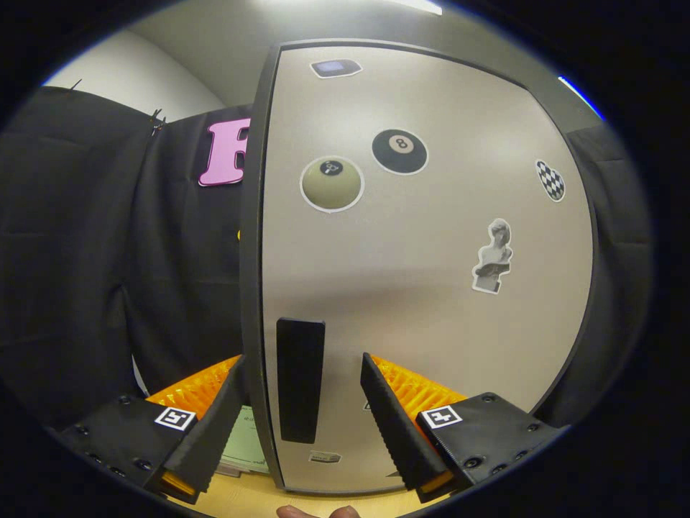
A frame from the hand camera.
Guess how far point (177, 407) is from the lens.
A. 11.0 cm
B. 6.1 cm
B.
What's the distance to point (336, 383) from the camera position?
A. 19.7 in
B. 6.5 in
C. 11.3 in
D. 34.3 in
B.
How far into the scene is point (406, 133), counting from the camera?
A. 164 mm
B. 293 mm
A.
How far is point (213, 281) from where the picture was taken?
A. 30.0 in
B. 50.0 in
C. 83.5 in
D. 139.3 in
A.
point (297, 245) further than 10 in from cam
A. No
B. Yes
A.
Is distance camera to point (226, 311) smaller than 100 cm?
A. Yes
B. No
A.
